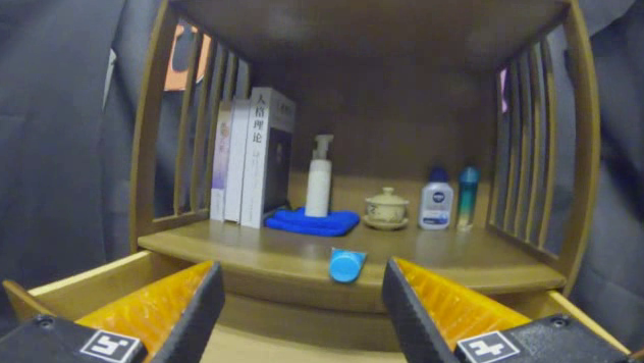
<question>What's the as-the-crow-flies distance from the surface at 60,274 to the surface at 327,89?</question>
<answer>around 1149 mm</answer>
<question>From where this photo was taken, how far away is the surface at 515,18?</question>
<answer>around 338 mm</answer>
<question>Tell me the distance between the surface at 515,18 and the surface at 350,166.</question>
<answer>around 441 mm</answer>
<question>Along the viewing direction, how far away is the surface at 231,177?</question>
<answer>around 540 mm</answer>
<question>Is the surface at 350,166 more than 1400 mm from where the picture was taken?</question>
<answer>no</answer>
